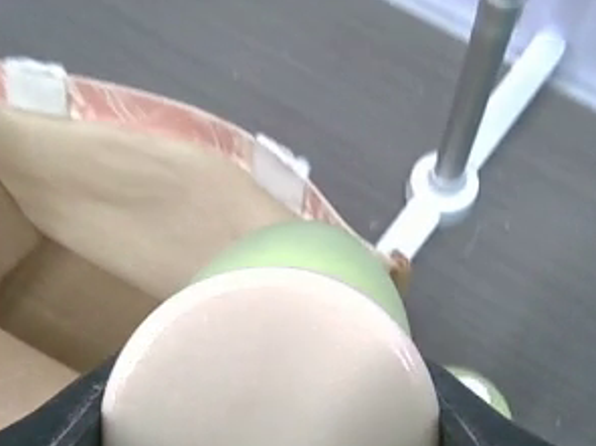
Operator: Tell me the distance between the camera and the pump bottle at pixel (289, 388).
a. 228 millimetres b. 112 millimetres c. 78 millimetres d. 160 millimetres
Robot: b
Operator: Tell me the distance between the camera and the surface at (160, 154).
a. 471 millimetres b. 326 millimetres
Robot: a
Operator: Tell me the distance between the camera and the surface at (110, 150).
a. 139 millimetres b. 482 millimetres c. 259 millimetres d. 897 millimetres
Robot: b
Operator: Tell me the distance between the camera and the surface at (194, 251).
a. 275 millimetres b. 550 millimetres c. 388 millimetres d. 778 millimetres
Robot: b
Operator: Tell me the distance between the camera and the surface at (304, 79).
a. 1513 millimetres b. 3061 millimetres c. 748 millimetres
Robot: c
